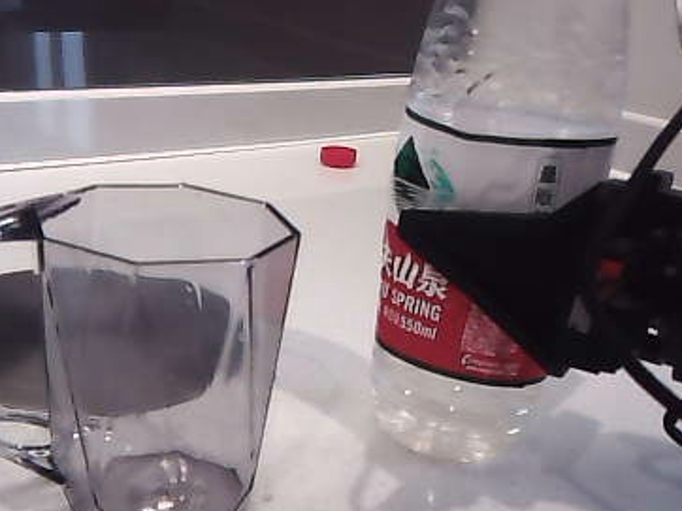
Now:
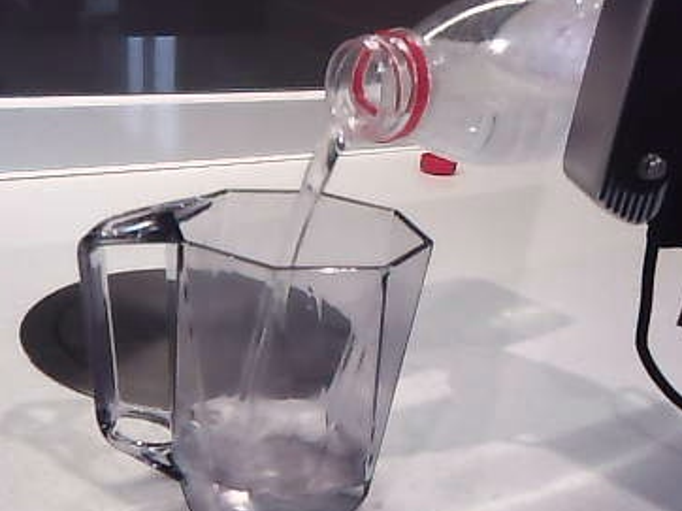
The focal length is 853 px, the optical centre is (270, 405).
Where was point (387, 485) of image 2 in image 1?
[270, 478]
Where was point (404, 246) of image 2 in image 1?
[271, 238]
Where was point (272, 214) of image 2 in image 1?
[142, 209]
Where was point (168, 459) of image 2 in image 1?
[49, 461]
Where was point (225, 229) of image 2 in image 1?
[96, 225]
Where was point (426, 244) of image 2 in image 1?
[294, 235]
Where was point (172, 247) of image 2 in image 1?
[34, 245]
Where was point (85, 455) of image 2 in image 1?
out of view
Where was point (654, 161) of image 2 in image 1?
moved
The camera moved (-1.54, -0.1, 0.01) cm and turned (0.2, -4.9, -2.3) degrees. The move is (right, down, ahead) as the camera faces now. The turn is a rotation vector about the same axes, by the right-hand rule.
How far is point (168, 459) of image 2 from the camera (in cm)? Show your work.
Match in image 1: (49, 461)
Lens distortion: small
Without the rotation = (49, 461) rotated by (-0.2, 4.9, 2.3) degrees = (123, 456)
Shift in x = 123 − 168 = -45 px
Pixels from centre = 123 − 270 = -147 px
Depth = (focal length × move right − pixels from centre × move ahead) / shift = (853 × (-1.54) − (-147) × 0.01) / (-45) = (-1313.62 − (-1.47)) / (-45) = -1312.15 / (-45) = 29.2 cm
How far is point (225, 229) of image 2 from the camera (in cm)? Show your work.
Match in image 1: (96, 225)
Lens distortion: small
Without the rotation = (96, 225) rotated by (-0.2, 4.9, 2.3) degrees = (178, 225)
Shift in x = 178 − 225 = -47 px
Pixels from centre = 178 − 270 = -92 px
Depth = (focal length × move right − pixels from centre × move ahead) / shift = (853 × (-1.54) − (-92) × 0.01) / (-47) = (-1313.62 − (-0.92)) / (-47) = -1312.7 / (-47) = 27.9 cm
